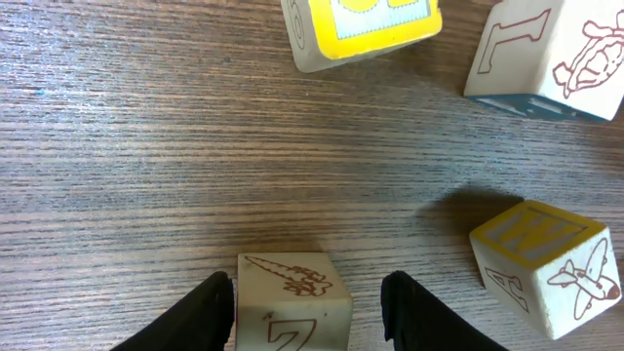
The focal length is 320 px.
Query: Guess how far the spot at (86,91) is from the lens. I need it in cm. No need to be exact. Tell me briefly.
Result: The spot at (86,91) has a depth from the camera of 9 cm.
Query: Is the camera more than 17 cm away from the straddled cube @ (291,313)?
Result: No.
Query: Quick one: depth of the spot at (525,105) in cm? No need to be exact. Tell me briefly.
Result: The distance between the lens and the spot at (525,105) is 10 cm.
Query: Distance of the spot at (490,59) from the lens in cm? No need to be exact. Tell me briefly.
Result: The spot at (490,59) lies at roughly 10 cm from the camera.
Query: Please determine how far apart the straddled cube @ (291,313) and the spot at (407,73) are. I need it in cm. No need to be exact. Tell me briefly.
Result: The distance separating the straddled cube @ (291,313) and the spot at (407,73) is roughly 8 cm.
